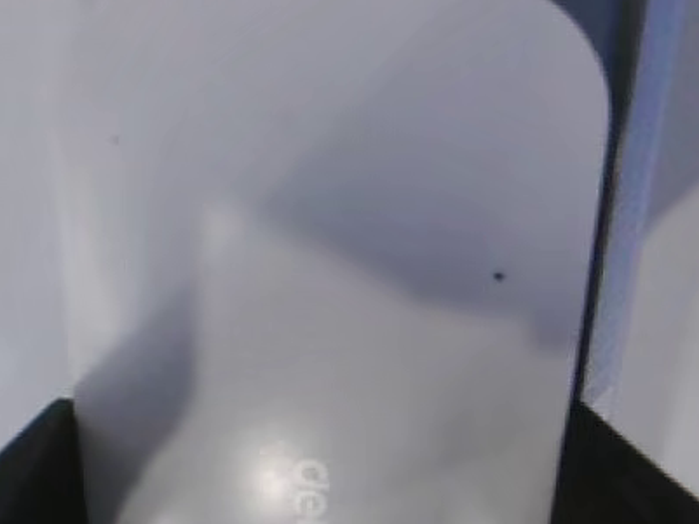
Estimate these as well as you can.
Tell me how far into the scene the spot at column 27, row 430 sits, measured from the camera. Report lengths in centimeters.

approximately 10.3 cm

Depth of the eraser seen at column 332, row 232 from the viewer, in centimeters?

approximately 10.0 cm

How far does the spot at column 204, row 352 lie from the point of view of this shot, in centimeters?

approximately 10.5 cm

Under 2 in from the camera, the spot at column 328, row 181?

nope

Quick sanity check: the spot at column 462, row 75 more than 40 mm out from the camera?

yep

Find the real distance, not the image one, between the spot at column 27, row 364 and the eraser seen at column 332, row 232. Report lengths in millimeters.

approximately 78 mm

